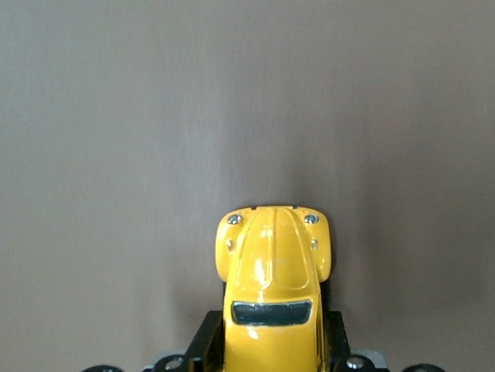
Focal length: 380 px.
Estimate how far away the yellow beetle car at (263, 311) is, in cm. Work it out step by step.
True size ≈ 3.6 cm
Edges: (223, 311), (321, 311)
Size in pixels = 321 − 223 = 98 px
Distance from the camera = focal length × true size / size in pixels = 380 × 3.6 / 98 = 14.0 cm
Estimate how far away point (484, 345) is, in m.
0.161
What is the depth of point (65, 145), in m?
0.162
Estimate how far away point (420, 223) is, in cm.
16.1
